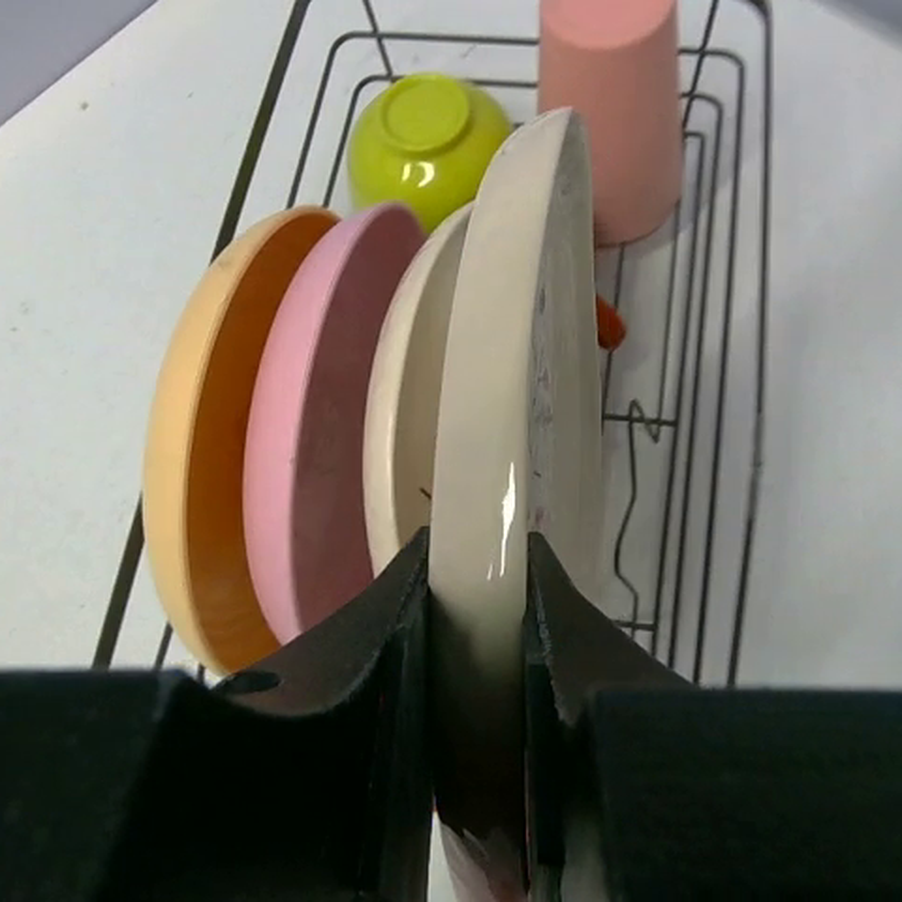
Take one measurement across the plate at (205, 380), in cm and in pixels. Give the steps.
Physical span ≈ 14.8 cm
Opposite edges: (196, 657), (255, 225)
Span in pixels = √((255 - 196)² + (657 - 225)²) = 436 px
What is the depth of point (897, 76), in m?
0.476
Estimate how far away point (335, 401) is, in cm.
22.9
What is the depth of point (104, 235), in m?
0.497
